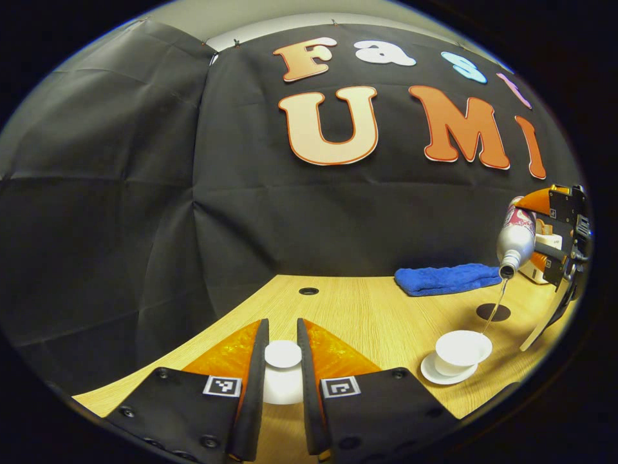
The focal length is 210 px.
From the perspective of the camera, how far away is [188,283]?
58.6cm

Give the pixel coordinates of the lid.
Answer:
(282, 361)

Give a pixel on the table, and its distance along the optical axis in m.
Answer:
(356,309), 0.440 m

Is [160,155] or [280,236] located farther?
[280,236]

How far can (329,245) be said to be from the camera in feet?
2.196

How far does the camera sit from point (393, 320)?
0.368 metres

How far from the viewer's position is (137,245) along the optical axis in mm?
389

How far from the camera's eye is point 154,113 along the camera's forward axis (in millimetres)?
371

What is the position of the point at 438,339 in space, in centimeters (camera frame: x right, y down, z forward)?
(24.0, 20.9, 26.3)

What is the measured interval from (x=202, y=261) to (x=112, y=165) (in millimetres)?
495

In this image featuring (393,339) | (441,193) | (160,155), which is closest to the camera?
(393,339)

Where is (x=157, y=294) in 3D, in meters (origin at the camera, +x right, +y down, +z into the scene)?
(-0.423, 0.205, 0.442)

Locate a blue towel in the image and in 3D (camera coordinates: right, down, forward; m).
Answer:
[446,279], at (0.404, 0.149, 0.486)

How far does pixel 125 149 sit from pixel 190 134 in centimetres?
28.6

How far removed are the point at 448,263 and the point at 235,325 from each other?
66.3cm

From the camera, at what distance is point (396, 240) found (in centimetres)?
61.1

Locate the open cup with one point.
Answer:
[462, 351]

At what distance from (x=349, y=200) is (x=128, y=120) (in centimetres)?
69.1

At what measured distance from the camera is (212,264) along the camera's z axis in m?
0.678

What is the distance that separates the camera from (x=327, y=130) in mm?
577

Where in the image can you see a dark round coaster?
(484, 311)

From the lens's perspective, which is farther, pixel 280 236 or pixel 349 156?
pixel 280 236
